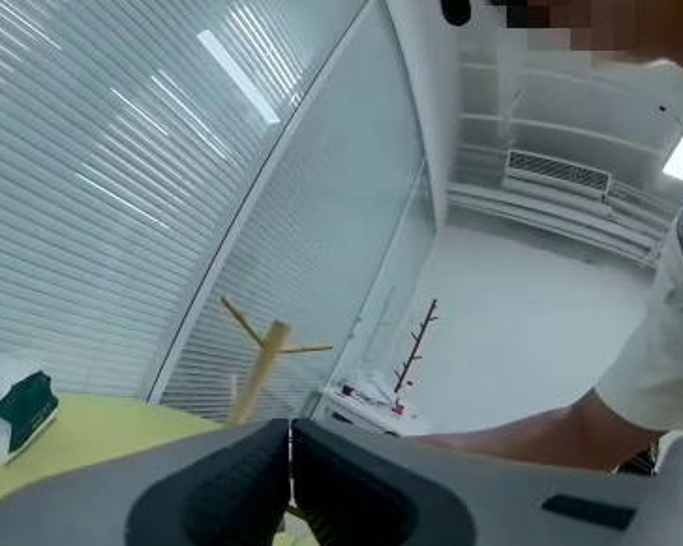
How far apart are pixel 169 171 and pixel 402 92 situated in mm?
1270

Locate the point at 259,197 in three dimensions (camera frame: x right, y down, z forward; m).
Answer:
(-0.219, -0.208, 0.739)

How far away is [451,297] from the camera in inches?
102.46

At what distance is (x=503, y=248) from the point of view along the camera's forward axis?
264.6 centimetres

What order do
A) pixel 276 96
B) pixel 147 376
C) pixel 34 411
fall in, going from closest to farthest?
pixel 34 411 → pixel 147 376 → pixel 276 96

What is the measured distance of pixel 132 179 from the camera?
441mm

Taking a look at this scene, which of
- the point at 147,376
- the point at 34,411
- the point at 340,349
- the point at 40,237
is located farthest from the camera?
the point at 340,349

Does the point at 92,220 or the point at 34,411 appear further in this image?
the point at 92,220

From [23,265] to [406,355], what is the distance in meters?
2.592

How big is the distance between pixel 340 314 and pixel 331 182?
657 millimetres

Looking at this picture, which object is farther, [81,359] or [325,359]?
[325,359]

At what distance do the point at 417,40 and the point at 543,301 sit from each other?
231.5cm

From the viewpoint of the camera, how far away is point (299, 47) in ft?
2.263

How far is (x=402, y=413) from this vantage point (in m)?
1.471

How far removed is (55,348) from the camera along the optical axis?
37.1 cm

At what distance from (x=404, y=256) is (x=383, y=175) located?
0.802 meters

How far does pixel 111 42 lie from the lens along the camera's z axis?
311mm

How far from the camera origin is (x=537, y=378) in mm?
2197

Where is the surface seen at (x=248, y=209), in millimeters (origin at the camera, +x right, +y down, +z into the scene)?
(-232, -165, 682)

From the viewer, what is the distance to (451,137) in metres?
2.253

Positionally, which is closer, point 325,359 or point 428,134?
point 325,359

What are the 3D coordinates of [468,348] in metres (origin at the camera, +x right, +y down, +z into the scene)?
(1.130, 0.649, 2.425)

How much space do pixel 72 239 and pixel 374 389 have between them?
5.363 ft
